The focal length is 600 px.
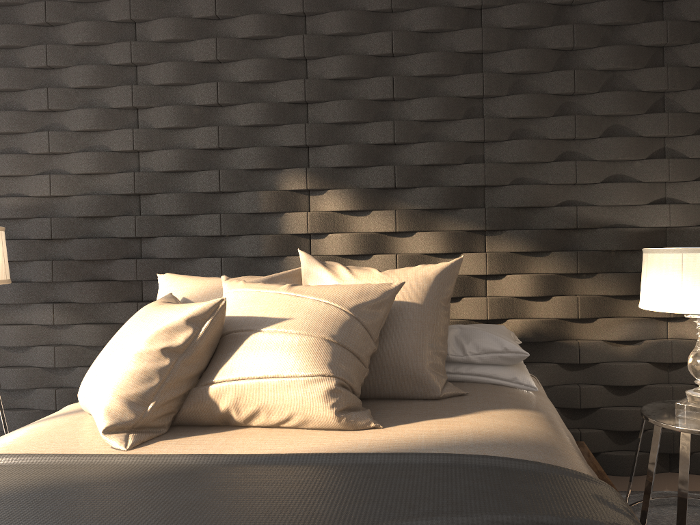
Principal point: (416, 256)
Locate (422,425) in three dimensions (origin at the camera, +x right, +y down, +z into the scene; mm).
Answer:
(16, 474, 1688)

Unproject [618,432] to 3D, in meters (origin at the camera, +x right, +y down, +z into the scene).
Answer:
(0.90, 0.78, 2.68)

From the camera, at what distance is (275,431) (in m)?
1.67

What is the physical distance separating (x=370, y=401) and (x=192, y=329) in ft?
2.02

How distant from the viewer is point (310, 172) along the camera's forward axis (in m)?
2.71

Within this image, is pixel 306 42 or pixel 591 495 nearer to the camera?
pixel 591 495

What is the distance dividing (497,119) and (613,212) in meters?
0.66

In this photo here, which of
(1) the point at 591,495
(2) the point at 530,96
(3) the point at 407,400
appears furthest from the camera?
(2) the point at 530,96

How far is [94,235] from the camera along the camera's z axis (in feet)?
9.21

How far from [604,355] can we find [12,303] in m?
2.72

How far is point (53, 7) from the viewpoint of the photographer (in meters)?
2.77

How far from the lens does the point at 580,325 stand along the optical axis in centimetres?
269

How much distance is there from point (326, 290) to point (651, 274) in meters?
1.19

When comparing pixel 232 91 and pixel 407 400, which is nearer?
pixel 407 400

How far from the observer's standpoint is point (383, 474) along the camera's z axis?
128 cm

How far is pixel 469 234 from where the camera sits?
8.87 feet

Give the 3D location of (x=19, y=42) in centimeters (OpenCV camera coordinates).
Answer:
(-184, -99, 278)

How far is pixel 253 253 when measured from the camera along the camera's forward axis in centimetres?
273

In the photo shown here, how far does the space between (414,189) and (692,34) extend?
1.39m

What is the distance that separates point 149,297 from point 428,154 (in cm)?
145

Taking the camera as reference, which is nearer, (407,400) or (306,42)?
(407,400)

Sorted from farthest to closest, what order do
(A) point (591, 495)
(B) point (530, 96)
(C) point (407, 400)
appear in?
(B) point (530, 96) > (C) point (407, 400) > (A) point (591, 495)

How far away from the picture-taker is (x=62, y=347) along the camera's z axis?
2.79 m
